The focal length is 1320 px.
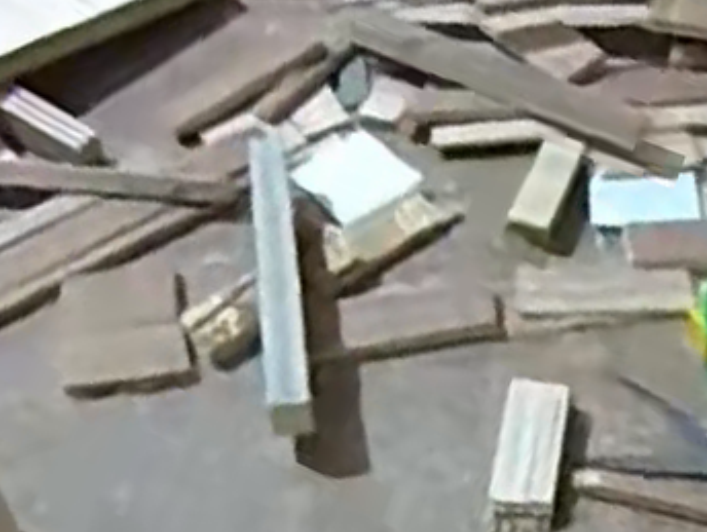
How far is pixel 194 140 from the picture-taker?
74.0 cm

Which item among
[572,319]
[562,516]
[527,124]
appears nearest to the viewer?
[562,516]

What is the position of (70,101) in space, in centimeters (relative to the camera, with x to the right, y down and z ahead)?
(-16.3, -9.5, 77.2)

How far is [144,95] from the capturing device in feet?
2.511

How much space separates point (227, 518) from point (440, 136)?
0.809ft

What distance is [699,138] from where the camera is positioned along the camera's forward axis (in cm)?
70.6

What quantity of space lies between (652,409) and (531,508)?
0.275 feet

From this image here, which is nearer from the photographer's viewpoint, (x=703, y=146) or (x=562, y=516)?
(x=562, y=516)

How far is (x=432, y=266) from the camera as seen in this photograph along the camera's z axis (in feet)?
2.183

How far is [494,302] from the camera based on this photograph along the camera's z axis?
64.6 cm

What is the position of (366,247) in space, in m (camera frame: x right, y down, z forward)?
(0.007, -0.009, 0.671)

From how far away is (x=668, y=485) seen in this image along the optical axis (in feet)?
1.873

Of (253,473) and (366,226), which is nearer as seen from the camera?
(253,473)

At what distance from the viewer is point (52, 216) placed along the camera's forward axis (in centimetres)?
69.6

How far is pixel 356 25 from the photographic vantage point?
0.770 meters

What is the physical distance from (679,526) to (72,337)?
302 mm

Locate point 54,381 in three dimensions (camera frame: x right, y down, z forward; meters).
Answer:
(-0.144, 0.055, 0.644)

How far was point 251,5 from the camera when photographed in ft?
2.630

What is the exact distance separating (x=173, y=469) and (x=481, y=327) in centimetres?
15.9

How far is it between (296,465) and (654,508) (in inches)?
6.27

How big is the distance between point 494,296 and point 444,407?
0.071m

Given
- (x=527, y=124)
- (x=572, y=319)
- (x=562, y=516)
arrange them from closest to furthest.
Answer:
(x=562, y=516), (x=572, y=319), (x=527, y=124)

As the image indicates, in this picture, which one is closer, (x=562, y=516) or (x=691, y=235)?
(x=562, y=516)
